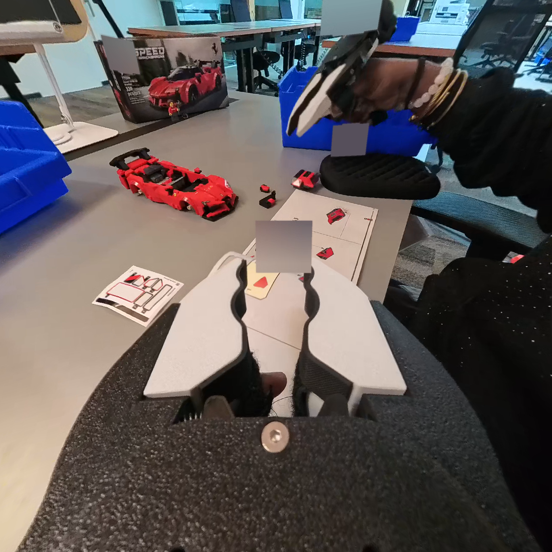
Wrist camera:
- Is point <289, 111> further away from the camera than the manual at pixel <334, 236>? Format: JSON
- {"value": true}
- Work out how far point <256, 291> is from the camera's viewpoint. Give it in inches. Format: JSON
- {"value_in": 8.7}
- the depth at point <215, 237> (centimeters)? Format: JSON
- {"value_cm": 28.2}
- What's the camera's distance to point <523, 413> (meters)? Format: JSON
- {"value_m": 0.153}
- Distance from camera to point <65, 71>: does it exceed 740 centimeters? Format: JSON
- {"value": false}
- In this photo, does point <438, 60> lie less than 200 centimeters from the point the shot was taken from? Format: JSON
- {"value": true}
